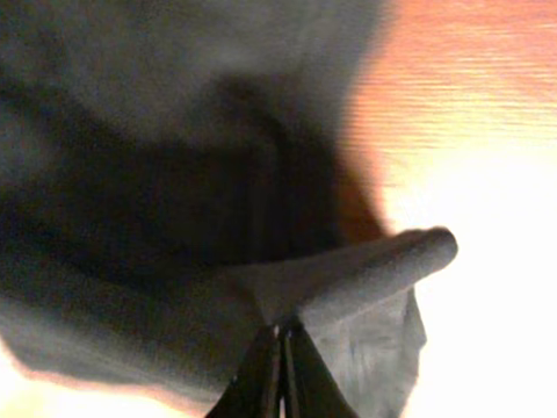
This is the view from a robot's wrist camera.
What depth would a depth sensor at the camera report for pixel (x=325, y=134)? Approximately 153 mm.
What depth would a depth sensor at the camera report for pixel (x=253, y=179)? Approximately 161 mm.
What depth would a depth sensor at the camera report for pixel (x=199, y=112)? Approximately 155 mm.
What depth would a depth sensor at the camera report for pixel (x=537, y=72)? Approximately 138 mm.
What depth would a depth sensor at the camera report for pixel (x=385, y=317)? Approximately 176 mm.
